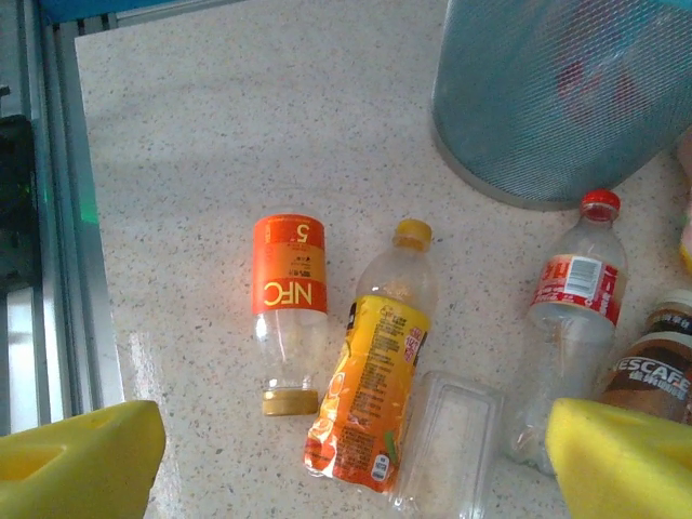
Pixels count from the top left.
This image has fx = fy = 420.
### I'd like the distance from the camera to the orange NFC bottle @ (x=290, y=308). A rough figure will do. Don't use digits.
Twelve inches

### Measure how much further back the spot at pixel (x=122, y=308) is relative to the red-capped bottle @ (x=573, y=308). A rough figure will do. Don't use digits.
Two inches

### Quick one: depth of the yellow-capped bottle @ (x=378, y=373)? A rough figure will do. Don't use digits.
Eleven inches

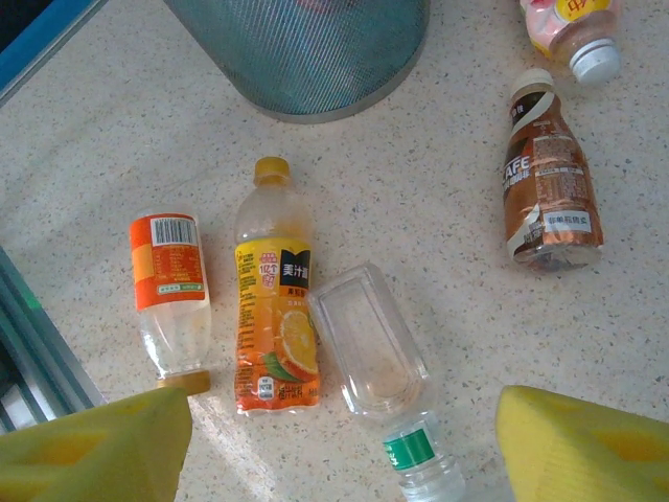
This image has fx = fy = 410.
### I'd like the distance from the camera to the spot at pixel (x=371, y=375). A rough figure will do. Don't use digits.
Ten inches

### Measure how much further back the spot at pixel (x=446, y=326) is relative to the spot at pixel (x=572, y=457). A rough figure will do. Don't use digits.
Ten inches

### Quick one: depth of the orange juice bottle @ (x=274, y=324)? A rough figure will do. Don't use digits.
Eleven inches

